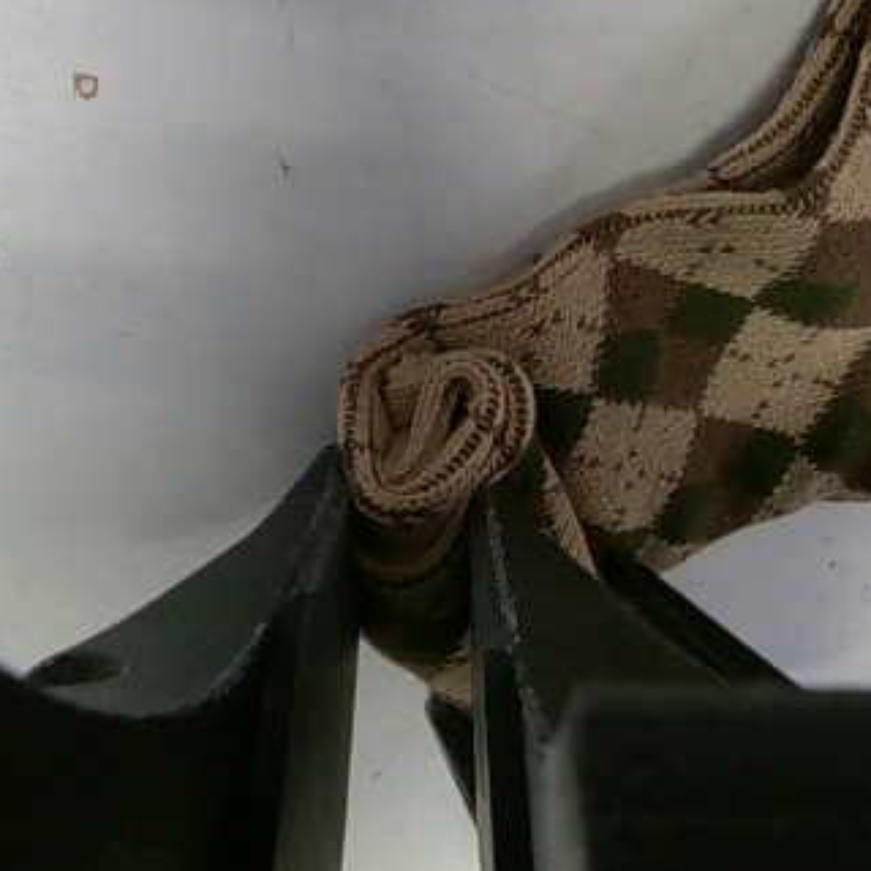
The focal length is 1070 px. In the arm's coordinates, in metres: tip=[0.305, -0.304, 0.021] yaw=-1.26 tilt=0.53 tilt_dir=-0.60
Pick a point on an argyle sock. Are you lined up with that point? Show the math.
Argyle sock: pixel (809, 325)
Going straight down, the gripper lands at: (421, 473)
Error right in the image ≈ 0.062 m
Error up in the image ≈ 0.011 m
Image right, in the arm's axes = (cos(yaw), sin(yaw)) = (cos(-1.26), sin(-1.26)) = (0.306, -0.952)
Image up, in the arm's axes = (-sin(yaw), cos(yaw)) = (0.952, 0.306)
Move = error right × image right + error up × image up = 0.062 × (0.306, -0.952) + 0.011 × (0.952, 0.306) = (0.029, -0.056) m
Goal = tip + move = (0.305, -0.304) + (0.029, -0.056) = (0.334, -0.360) m
Distance to move = √(0.029² + (-0.056)²) = 0.063 m
Lined up (within 0.02 m)? 0.063 ≥ 0.02, so no
